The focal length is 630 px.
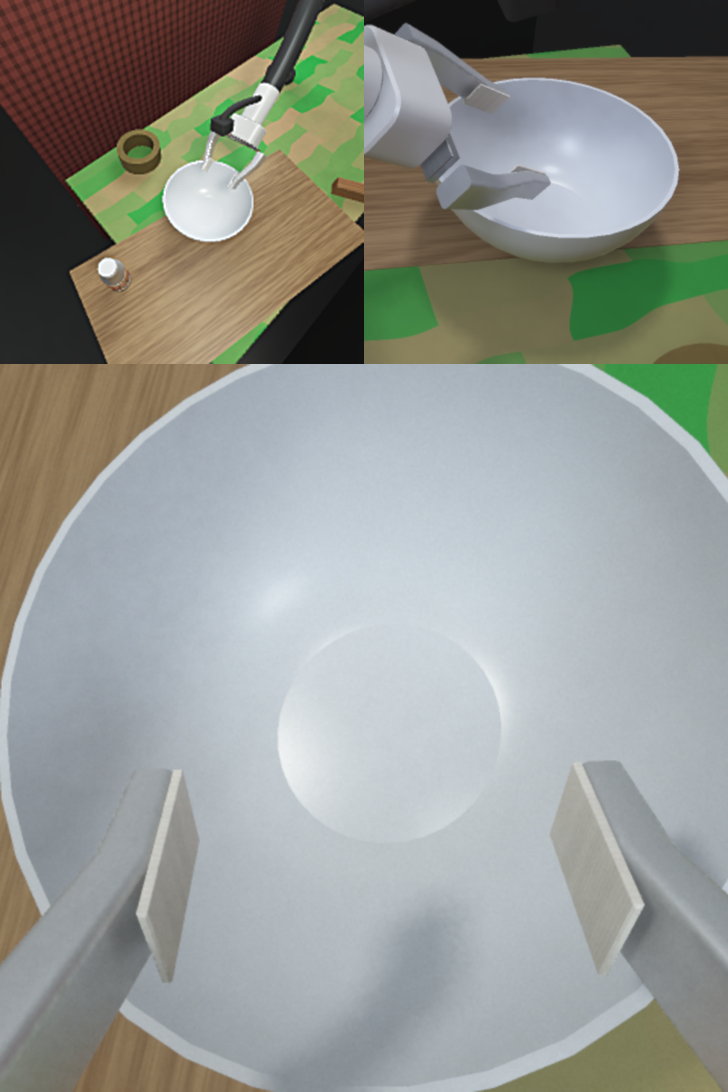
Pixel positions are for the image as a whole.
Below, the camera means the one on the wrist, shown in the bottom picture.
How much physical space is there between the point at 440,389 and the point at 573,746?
0.11m

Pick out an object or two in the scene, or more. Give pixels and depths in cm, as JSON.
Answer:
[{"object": "bowl", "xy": [396, 703], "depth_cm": 21.6}]

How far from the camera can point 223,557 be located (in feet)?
0.69

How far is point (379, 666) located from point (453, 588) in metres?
0.04

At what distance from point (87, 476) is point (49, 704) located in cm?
14.4

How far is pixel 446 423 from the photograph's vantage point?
7.36 inches

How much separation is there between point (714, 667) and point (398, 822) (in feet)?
0.33

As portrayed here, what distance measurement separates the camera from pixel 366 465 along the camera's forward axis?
0.20m

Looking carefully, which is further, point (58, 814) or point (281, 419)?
point (281, 419)

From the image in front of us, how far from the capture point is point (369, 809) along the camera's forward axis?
0.686 ft

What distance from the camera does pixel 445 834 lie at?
20.2cm

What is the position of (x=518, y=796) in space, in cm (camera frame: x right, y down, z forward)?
(4.8, 2.1, 19.8)

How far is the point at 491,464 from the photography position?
0.19 m

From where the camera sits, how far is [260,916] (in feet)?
0.61

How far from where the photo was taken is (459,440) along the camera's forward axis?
19.0 cm

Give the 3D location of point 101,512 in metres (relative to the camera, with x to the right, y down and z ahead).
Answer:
(-0.076, -0.062, 0.180)
